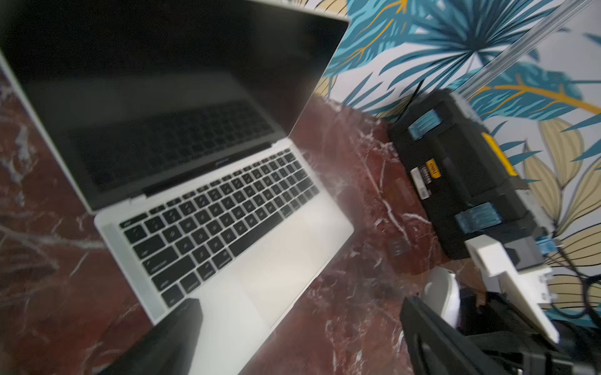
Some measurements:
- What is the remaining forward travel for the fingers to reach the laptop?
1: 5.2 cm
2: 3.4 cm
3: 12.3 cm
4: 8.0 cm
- 3
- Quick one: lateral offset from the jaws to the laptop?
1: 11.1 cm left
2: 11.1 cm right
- 1
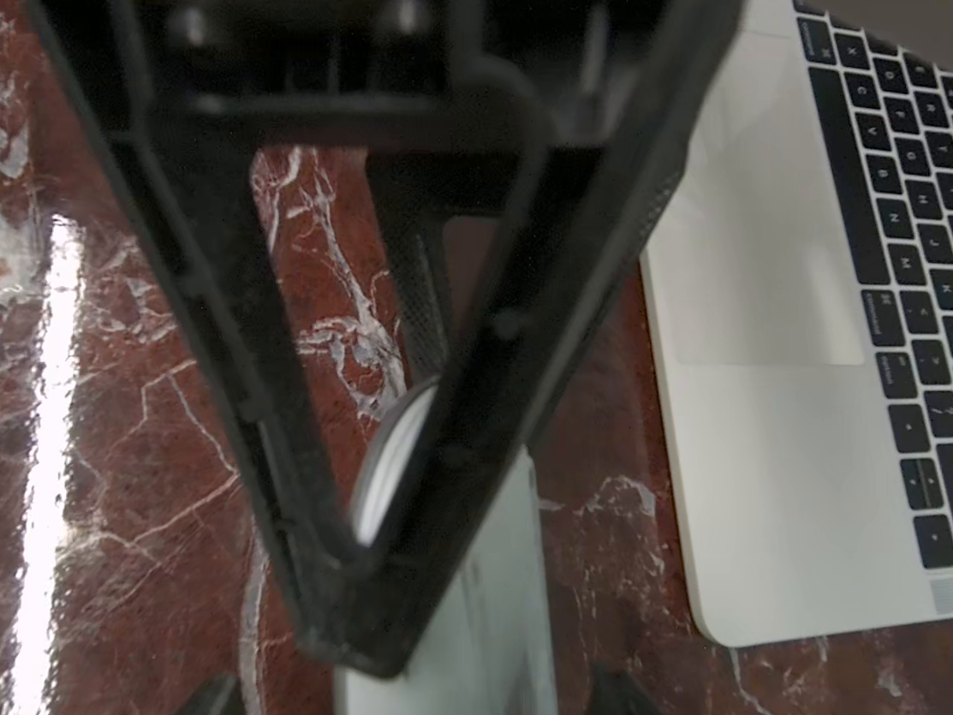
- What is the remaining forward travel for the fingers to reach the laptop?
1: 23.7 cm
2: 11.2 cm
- 2
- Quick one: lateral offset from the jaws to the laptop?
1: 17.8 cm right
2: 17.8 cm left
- 1
